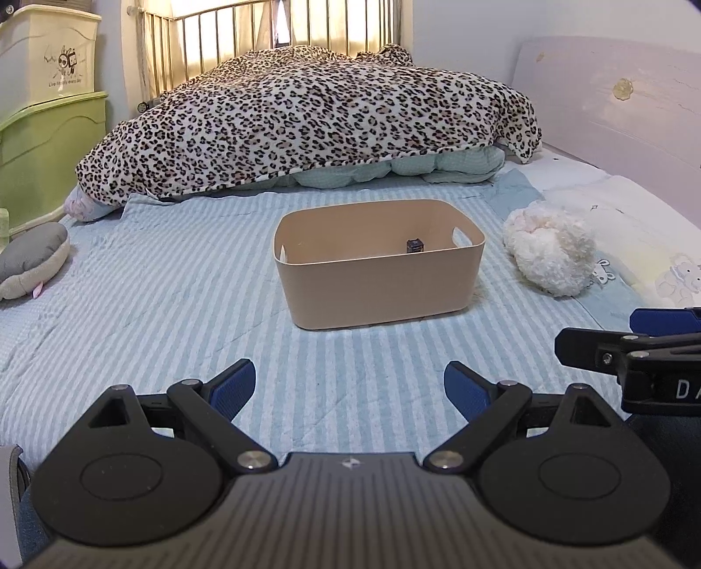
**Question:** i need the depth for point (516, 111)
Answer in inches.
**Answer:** 33 in

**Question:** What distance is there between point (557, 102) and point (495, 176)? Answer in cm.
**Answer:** 56 cm

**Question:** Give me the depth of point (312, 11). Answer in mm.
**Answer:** 1501 mm

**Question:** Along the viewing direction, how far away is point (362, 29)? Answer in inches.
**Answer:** 64 in

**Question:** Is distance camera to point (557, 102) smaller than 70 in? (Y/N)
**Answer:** Y

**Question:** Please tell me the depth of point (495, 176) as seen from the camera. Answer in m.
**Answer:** 0.98 m

